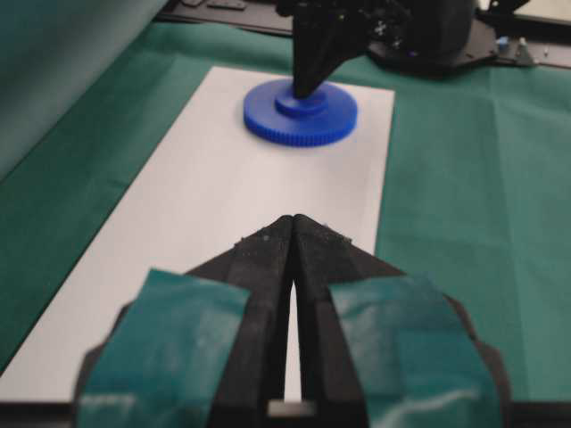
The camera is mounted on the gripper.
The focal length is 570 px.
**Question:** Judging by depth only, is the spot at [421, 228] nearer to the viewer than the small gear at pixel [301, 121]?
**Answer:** Yes

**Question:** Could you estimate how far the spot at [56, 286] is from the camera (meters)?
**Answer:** 0.388 m

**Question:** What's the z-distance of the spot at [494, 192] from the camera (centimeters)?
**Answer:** 49.2 cm

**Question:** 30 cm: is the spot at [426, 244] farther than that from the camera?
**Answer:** Yes

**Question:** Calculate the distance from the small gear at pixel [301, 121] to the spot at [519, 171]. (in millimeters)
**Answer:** 206 mm

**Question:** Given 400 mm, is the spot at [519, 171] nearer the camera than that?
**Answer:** No

